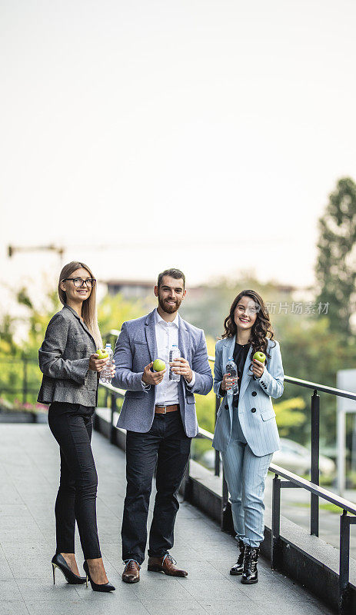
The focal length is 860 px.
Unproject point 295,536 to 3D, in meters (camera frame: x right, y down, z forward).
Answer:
(0.71, 1.38, 5.16)

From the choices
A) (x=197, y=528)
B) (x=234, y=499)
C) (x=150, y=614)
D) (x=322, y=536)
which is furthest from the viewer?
(x=322, y=536)

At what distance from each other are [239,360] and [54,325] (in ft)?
3.67

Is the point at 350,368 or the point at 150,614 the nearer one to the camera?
the point at 150,614

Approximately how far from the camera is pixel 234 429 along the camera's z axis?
4.96m

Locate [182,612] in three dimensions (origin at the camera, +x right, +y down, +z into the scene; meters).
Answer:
(0.02, 1.54, 4.33)

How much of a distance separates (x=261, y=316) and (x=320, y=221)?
5506 cm

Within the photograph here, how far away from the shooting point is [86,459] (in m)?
4.53

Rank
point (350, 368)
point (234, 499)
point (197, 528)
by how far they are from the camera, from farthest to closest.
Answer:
point (350, 368) > point (197, 528) > point (234, 499)

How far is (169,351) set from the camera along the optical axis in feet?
16.0

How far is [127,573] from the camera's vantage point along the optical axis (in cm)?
478

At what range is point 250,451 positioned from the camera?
4.89 m

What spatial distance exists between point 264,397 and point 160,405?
60 centimetres

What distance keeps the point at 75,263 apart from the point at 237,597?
2.00m

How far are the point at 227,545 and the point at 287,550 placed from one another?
2.30 feet

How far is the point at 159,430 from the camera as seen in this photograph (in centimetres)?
488

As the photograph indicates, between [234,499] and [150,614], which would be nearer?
[150,614]

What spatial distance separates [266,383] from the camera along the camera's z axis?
476 cm

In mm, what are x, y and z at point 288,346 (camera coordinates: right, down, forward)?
(7614, 2670, 59031)

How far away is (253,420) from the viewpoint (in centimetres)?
488

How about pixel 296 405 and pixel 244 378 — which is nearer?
pixel 244 378

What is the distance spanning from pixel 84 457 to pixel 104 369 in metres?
0.47

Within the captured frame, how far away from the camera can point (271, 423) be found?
491 cm
